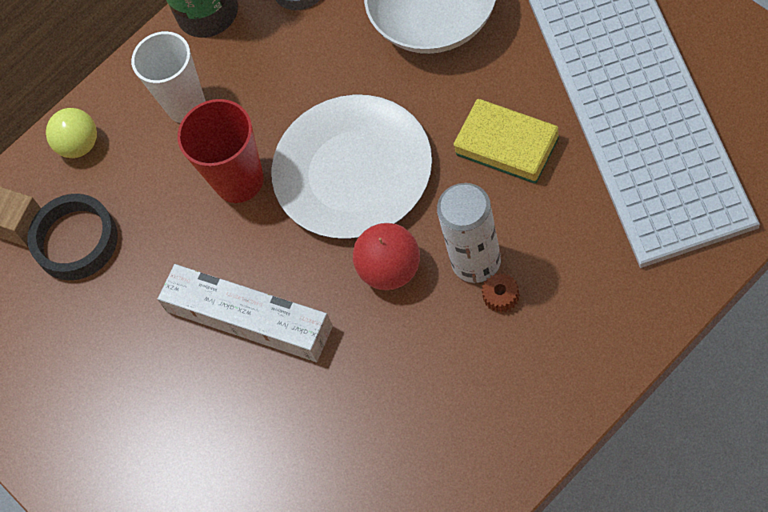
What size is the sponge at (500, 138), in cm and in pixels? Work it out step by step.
Actual size ≈ 10.1 cm
Edge pixels: (463, 125), (549, 156)
Size in pixels = sqrt((549 - 463)^2 + (156 - 125)^2) = 91 px
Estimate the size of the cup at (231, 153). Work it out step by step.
Actual size ≈ 12.0 cm
Edge pixels: (193, 108), (261, 187)
Size in pixels = sqrt((261 - 193)^2 + (187 - 108)^2) = 104 px
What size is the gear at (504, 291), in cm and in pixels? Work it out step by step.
Actual size ≈ 3.8 cm
Edge pixels: (482, 295), (518, 289)
Size in pixels = sqrt((518 - 482)^2 + (295 - 289)^2) = 36 px
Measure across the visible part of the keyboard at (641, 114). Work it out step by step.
Actual size ≈ 13.0 cm
Edge pixels: (586, 138), (697, 91)
Size in pixels = sqrt((697 - 586)^2 + (138 - 91)^2) = 121 px
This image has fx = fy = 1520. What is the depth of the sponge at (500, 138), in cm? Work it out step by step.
Depth = focal length * actual size / size in pixels = 1520 * 10.1 / 91 = 168.7 cm
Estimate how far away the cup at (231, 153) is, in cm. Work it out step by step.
Depth = focal length * actual size / size in pixels = 1520 * 12.0 / 104 = 175.4 cm
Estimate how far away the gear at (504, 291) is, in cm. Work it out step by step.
Depth = focal length * actual size / size in pixels = 1520 * 3.8 / 36 = 160.4 cm
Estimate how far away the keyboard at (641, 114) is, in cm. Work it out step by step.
Depth = focal length * actual size / size in pixels = 1520 * 13.0 / 121 = 163.3 cm
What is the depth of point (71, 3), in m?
2.217
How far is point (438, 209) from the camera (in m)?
1.504
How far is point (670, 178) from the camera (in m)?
1.611
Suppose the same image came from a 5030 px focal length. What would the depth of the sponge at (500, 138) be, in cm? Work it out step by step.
Depth = focal length * actual size / size in pixels = 5030 * 10.1 / 91 = 558.3 cm
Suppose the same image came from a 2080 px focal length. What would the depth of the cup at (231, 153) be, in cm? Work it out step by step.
Depth = focal length * actual size / size in pixels = 2080 * 12.0 / 104 = 240.0 cm
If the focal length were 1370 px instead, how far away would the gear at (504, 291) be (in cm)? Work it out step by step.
Depth = focal length * actual size / size in pixels = 1370 * 3.8 / 36 = 144.6 cm
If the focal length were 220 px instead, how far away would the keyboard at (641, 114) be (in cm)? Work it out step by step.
Depth = focal length * actual size / size in pixels = 220 * 13.0 / 121 = 23.6 cm
